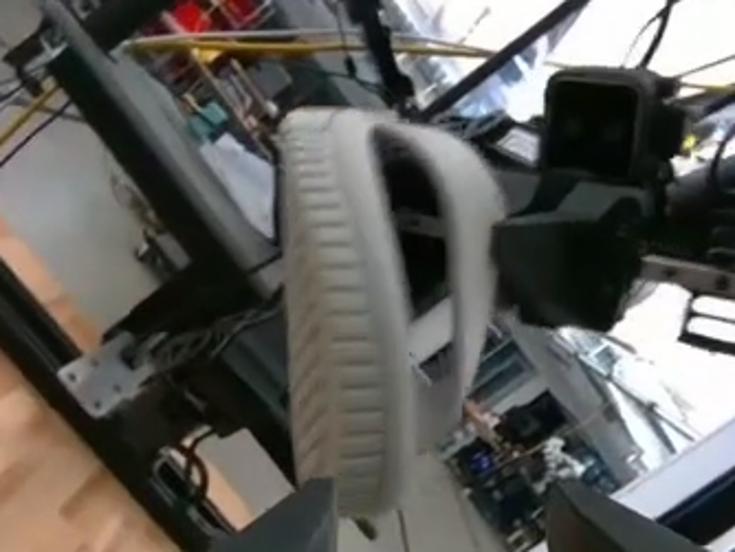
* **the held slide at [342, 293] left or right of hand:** Left.
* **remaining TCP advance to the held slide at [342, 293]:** 8.9 centimetres.
